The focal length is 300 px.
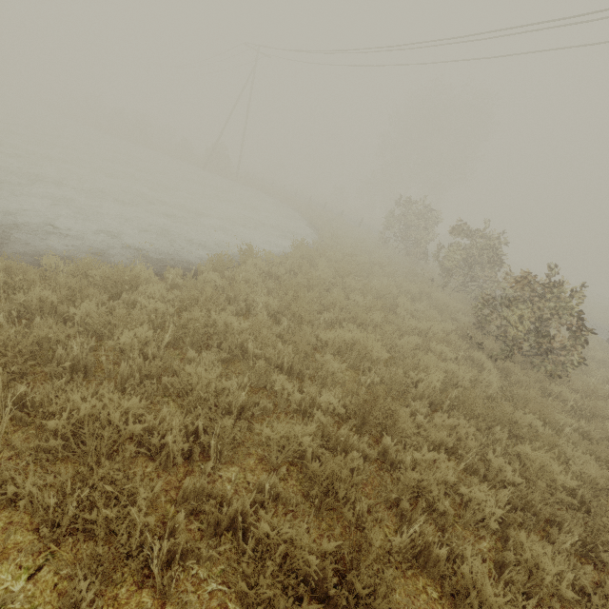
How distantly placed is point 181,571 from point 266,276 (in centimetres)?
682

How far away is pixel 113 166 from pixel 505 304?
71.0ft

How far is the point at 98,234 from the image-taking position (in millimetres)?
7852

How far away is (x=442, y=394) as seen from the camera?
5488mm

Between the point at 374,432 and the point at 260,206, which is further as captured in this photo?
the point at 260,206

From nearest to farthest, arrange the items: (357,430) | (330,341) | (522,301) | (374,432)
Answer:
1. (374,432)
2. (357,430)
3. (330,341)
4. (522,301)

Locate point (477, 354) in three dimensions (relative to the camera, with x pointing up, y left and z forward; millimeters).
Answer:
(-1182, -4086, 7203)

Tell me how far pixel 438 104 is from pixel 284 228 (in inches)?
1345

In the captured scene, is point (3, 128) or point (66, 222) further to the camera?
point (3, 128)

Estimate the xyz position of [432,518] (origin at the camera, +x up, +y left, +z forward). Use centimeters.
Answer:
(-218, -131, 311)

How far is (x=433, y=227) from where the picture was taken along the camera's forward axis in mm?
17984

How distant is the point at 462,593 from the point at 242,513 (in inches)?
76.4

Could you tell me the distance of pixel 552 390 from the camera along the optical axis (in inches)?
279

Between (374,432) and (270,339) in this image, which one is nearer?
(374,432)

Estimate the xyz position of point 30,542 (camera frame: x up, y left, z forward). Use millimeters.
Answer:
(-1686, 1936, 2154)

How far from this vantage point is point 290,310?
5.99m

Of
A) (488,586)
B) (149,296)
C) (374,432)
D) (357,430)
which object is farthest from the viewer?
(149,296)

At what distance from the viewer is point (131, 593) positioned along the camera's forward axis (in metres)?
2.09

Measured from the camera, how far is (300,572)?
7.73 ft

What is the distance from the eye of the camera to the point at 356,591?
7.15 ft

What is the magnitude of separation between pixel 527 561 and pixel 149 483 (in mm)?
3491

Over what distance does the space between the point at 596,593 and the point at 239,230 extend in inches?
528

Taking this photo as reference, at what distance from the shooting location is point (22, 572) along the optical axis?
2.01 meters
